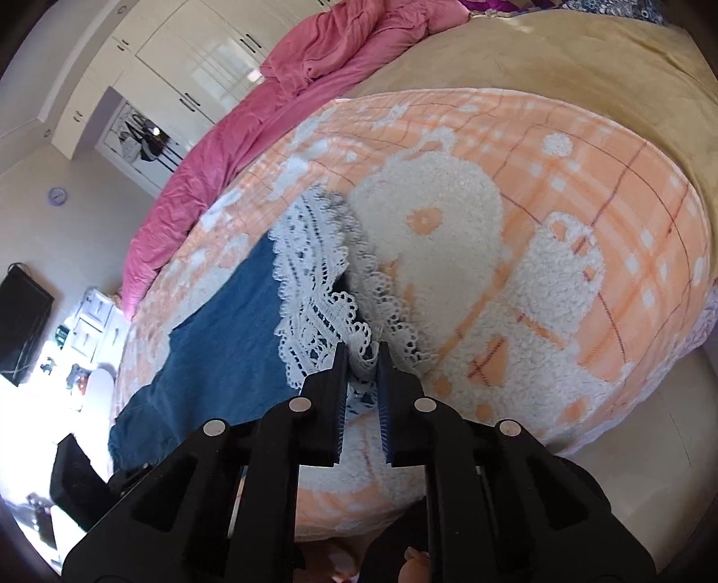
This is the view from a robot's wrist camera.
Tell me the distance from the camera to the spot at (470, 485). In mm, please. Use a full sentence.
As far as I can tell, the spot at (470, 485) is 48 millimetres from the camera.
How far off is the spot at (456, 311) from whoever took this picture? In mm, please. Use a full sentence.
In camera coordinates, the spot at (456, 311) has a depth of 131 millimetres.
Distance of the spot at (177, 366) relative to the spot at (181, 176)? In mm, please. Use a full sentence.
The straight-line distance between the spot at (181, 176) and the spot at (177, 366) is 831 millimetres.
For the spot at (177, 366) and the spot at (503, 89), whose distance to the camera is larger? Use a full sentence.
When the spot at (177, 366) and the spot at (503, 89) are compared by camera distance, the farther is the spot at (177, 366).
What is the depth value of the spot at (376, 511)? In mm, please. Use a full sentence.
The photo places the spot at (376, 511) at a depth of 117 millimetres.
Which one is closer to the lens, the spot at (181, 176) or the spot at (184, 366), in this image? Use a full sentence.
Looking at the spot at (181, 176) and the spot at (184, 366), what sits nearer the lens is the spot at (184, 366).
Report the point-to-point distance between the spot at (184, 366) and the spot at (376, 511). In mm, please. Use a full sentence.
Measured in 3D, the distance from the spot at (184, 366) to the spot at (376, 511) is 241 millimetres.
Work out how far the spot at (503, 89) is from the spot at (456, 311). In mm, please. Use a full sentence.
The estimated distance from the spot at (456, 311) to the spot at (503, 89) is 255 millimetres.
